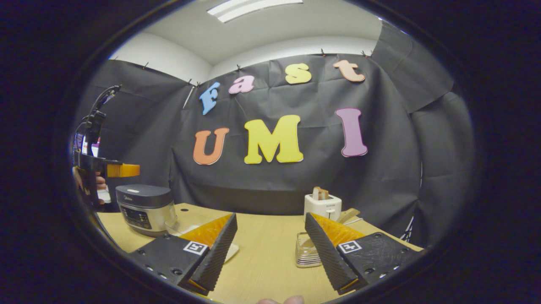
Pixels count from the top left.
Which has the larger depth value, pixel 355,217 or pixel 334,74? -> Farther: pixel 334,74
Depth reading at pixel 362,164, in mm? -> Close to 623 mm.
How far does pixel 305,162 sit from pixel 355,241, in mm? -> Somewhere around 669 mm.
